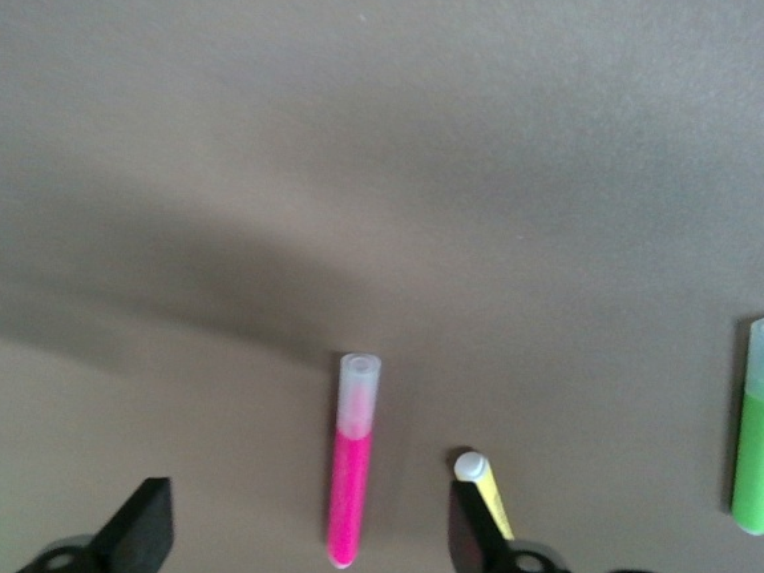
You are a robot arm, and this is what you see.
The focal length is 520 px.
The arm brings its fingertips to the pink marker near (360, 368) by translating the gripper 0.7 inches right, 1.5 inches up and 2.0 inches forward.
